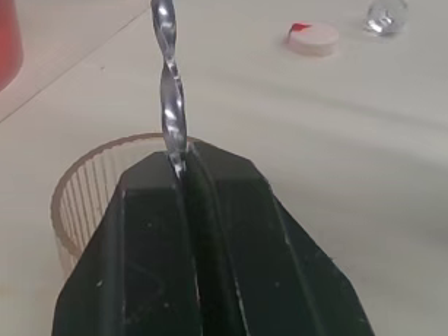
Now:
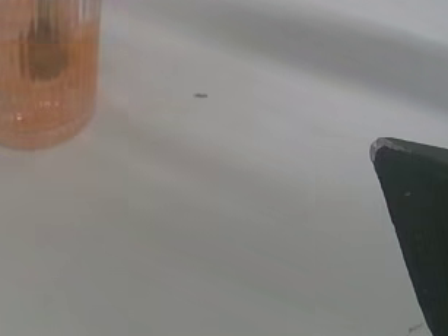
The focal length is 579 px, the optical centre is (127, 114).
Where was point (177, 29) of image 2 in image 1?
[290, 169]
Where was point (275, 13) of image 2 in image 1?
[400, 138]
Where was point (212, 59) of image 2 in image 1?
[334, 206]
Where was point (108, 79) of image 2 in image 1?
hidden
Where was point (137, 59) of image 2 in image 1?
hidden
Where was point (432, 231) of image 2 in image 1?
on the gripper
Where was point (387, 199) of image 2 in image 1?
on the gripper
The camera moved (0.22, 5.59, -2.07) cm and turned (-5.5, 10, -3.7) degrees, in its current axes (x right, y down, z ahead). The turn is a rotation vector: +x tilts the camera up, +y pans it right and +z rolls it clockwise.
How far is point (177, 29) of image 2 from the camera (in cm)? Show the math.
In image 1: (290, 169)
Lens distortion: small
Corrected for the turn = (290, 169) rotated by (5.5, -10, 3.7) degrees = (183, 119)
Shift in y = 119 - 29 = 90 px
Pixels from centre = 119 - 114 = 5 px
Depth = (focal length * move down - pixels from centre * move ahead) / shift = (579 * 5.59 - 5 * (-2.07)) / 90 = (3236.61 - (-10.35)) / 90 = 3246.96 / 90 = 36.1 cm
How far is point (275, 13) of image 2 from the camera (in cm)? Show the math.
In image 1: (400, 138)
Lens distortion: small
Corrected for the turn = (400, 138) rotated by (5.5, -10, 3.7) degrees = (284, 96)
Shift in y = 96 - 13 = 83 px
Pixels from centre = 96 - 114 = -18 px
Depth = (focal length * move down - pixels from centre * move ahead) / shift = (579 * 5.59 - (-18) * (-2.07)) / 83 = (3236.61 - 37.26) / 83 = 3199.35 / 83 = 38.5 cm
